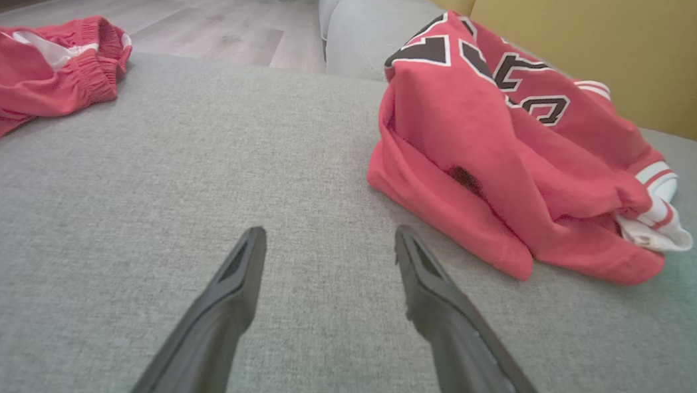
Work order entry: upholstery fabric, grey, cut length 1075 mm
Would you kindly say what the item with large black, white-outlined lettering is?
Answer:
It is a crumpled red garment with white striped trim.
Need the closer of the spot located at x=602, y=36 and the jersey located at x=501, y=156 to the camera. Return JSON.
Answer:
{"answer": "jersey"}
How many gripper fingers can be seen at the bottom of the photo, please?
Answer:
Two fingers.
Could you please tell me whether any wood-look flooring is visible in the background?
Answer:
Yes, it is.
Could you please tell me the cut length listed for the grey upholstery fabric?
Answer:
The listed cut length is 1075 mm.
